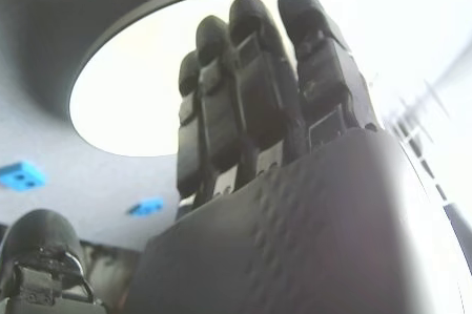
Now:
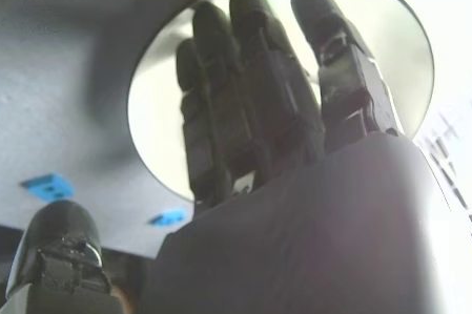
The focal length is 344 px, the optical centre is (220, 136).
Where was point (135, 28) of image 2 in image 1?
[87, 7]
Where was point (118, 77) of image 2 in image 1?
[76, 58]
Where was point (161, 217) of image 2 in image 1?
[139, 207]
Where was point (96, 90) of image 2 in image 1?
[56, 72]
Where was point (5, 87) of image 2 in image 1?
out of view
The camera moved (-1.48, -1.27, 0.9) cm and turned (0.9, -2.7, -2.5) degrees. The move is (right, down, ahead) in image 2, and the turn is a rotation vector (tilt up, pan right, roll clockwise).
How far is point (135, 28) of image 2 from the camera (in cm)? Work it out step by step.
In image 1: (87, 7)
Lens distortion: small
Without the rotation = (87, 7) rotated by (-0.9, 2.7, 2.5) degrees = (111, 10)
Disparity in x = 111 − 135 = -24 px
Pixels from centre = 111 − 220 = -109 px
Depth = (focal length × move right − pixels from centre × move ahead) ÷ disparity = (344 × (-1.48) − (-109) × 0.9) ÷ (-24) = (-509.12 − (-98.1)) ÷ (-24) = -411.02 ÷ (-24) = 17.1 cm
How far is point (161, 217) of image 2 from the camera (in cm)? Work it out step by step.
In image 1: (139, 207)
Lens distortion: small
Without the rotation = (139, 207) rotated by (-0.9, 2.7, 2.5) degrees = (153, 209)
Disparity in x = 153 − 161 = -8 px, too small to triangulate
Depth by eye ≈ 53.0 cm
